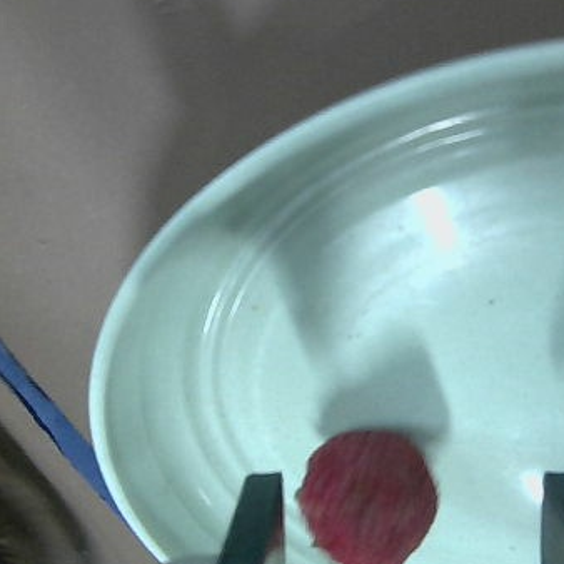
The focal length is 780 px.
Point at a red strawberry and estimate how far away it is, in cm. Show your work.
Position in the image: (366, 496)
Opposite edges: (316, 450), (419, 543)
Size in the image = sqrt((419 - 316)**2 + (543 - 450)**2) = 139 px
Physical size ~ 3.2 cm
Distance = focal length * physical size / size in the image = 780 * 3.2 / 139 = 18.0 cm
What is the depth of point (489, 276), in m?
0.145
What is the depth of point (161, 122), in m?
0.139
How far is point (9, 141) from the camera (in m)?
0.146
